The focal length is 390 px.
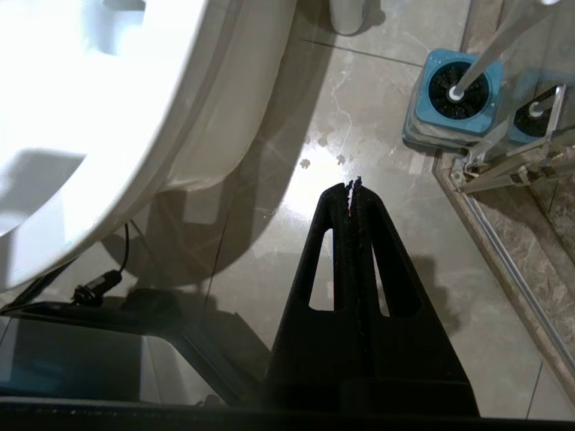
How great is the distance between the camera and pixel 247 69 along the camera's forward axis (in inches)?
21.15

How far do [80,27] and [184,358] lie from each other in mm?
436

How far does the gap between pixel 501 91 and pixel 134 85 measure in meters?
0.434

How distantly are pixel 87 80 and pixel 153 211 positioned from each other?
0.298 meters

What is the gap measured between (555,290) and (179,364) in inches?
22.46

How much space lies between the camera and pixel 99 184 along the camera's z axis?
312mm

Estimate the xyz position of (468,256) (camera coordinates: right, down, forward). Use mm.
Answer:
(309, 70, 640)

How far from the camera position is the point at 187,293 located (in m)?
0.727

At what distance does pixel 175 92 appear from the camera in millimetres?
307

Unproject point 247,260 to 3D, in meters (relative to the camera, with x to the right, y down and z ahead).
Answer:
(-0.075, 0.082, 0.708)

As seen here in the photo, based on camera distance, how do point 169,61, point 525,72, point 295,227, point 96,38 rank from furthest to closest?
point 295,227 > point 96,38 > point 525,72 > point 169,61

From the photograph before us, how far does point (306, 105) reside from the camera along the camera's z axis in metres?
0.687

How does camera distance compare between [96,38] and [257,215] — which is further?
[257,215]

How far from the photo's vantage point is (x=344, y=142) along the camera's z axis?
2.221 ft

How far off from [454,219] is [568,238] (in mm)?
182

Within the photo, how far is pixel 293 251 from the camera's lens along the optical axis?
2.274 feet

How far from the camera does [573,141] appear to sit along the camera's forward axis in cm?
29.3

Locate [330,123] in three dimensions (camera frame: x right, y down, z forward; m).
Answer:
(0.076, -0.164, 0.681)

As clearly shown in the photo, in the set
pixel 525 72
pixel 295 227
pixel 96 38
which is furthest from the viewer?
pixel 295 227

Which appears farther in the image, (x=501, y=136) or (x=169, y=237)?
(x=169, y=237)

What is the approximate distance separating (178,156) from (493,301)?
0.556 m

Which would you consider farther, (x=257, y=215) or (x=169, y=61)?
(x=257, y=215)

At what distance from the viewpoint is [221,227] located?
71.8cm
